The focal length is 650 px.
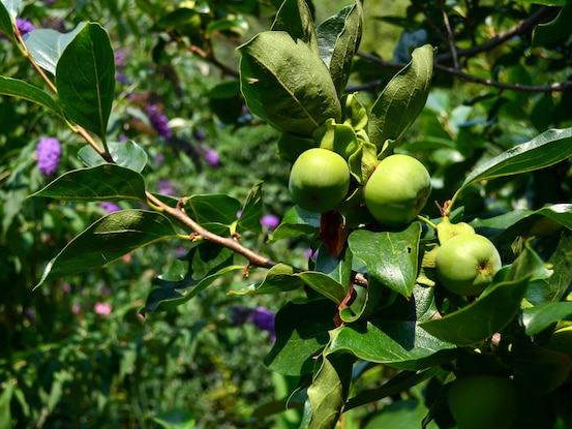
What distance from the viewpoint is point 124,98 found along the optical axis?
93.4 inches

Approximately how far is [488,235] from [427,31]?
729 millimetres

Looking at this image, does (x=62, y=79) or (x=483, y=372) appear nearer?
(x=483, y=372)

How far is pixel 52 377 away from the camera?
1.72 m

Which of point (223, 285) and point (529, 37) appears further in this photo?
point (223, 285)

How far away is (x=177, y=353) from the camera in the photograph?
2181 mm

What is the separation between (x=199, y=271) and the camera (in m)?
0.70

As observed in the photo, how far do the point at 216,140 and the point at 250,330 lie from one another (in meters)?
2.63

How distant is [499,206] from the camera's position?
1431mm

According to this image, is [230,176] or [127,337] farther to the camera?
[230,176]

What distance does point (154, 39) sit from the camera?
7.62 ft

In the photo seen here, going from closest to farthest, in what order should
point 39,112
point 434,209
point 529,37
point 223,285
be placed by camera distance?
1. point 434,209
2. point 529,37
3. point 39,112
4. point 223,285

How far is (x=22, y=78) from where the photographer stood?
6.05 feet

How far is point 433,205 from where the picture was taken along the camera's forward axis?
787mm

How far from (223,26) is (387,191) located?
873mm

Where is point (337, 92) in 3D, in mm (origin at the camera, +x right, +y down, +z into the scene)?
(48, -112, 596)

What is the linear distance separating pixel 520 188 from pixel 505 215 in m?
0.76

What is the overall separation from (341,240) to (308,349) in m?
0.11

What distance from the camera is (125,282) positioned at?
2.85 meters

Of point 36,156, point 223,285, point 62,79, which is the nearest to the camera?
point 62,79

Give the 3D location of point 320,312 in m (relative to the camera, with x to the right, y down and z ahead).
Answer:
(0.03, 0.10, 0.64)

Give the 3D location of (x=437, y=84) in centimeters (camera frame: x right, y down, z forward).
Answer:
(32, -27, 136)

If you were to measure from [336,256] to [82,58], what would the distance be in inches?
12.2
